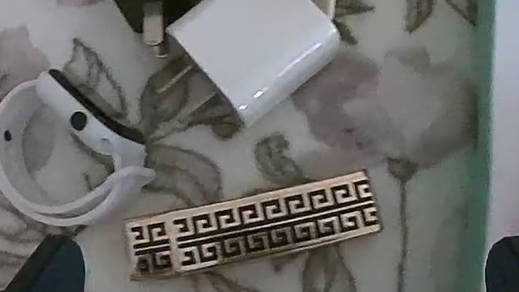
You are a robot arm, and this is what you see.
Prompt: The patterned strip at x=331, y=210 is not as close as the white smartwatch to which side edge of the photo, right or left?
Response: left

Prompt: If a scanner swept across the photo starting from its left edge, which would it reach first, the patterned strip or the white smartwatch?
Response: the white smartwatch

